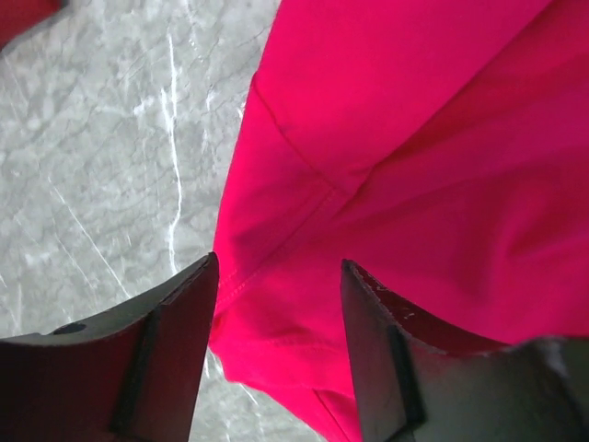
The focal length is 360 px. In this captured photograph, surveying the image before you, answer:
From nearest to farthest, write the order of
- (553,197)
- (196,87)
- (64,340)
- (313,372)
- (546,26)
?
(64,340) < (546,26) < (553,197) < (196,87) < (313,372)

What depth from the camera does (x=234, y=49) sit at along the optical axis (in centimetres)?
14.2

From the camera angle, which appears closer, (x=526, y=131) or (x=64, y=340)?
(x=64, y=340)

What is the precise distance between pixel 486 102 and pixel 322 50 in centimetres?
5.9

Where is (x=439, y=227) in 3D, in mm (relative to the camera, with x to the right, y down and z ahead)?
(59, 2, 145)

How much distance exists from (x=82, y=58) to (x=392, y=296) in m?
0.17

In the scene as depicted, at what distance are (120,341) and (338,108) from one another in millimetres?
101

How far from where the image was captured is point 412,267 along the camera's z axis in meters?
0.15

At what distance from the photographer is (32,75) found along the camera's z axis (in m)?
0.17

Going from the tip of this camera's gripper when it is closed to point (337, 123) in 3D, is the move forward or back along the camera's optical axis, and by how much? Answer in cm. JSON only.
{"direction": "back", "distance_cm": 1.8}

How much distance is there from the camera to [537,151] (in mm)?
125

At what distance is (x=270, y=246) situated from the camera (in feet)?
0.53

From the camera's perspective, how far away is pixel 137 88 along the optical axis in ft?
0.52

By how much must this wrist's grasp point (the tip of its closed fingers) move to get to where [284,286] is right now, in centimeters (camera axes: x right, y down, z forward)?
(0.2, 1.3, 2.3)

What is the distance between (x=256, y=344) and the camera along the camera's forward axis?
0.601ft

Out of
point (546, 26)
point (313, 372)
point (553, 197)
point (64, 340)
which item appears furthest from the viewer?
point (313, 372)

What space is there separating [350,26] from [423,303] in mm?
115

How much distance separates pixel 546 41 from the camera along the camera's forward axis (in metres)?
0.11

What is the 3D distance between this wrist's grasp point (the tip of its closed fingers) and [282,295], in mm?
30

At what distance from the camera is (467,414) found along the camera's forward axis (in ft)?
0.16

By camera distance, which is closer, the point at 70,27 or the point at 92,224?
the point at 70,27

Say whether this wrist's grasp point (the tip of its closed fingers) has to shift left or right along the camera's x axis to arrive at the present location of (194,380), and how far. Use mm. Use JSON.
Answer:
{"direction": "left", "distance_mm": 27}

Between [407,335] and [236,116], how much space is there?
0.376ft

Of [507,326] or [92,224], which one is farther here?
[92,224]

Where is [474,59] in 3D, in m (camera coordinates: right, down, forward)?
(0.059, -0.053, 0.116)

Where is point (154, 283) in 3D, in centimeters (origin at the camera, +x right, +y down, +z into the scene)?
(-7.9, 3.4, 20.3)
